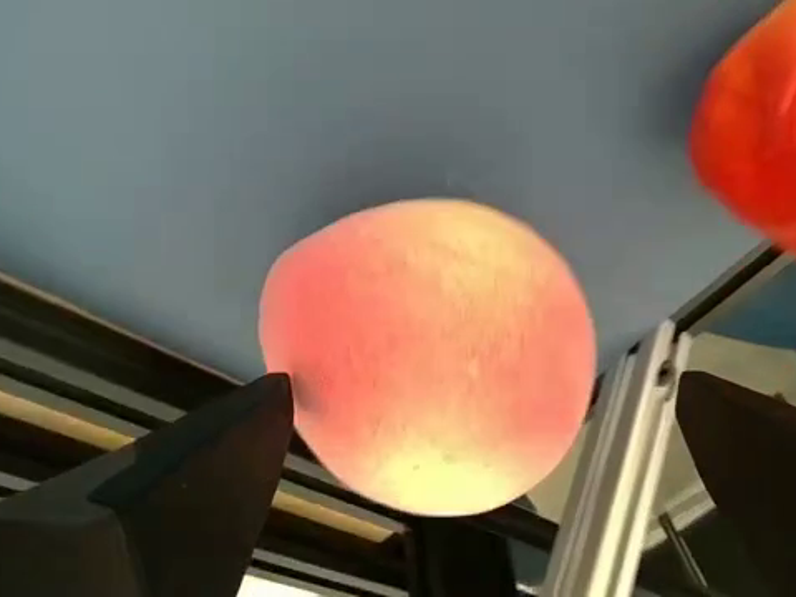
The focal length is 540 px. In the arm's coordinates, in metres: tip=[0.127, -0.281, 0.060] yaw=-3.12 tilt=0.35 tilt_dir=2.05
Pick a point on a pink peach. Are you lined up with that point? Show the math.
Pink peach: pixel (427, 355)
Where the gripper would land: (480, 397)
Offset right in the image ≈ -0.010 m
Offset up in the image ≈ 0.009 m
Image right, in the arm's axes = (cos(yaw), sin(yaw)) = (cos(-3.12), sin(-3.12)) = (-1.000, -0.022)
Image up, in the arm's axes = (-sin(yaw), cos(yaw)) = (0.022, -1.000)
Move = offset right × image right + offset up × image up = -0.010 × (-1.000, -0.022) + 0.009 × (0.022, -1.000) = (0.010, -0.009) m
Target = tip + move = (0.127, -0.281) + (0.010, -0.009) = (0.137, -0.290) m
Distance to move = √(0.010² + (-0.009)²) = 0.013 m
Lined up (within 0.02 m)? 0.013 < 0.02, so yes
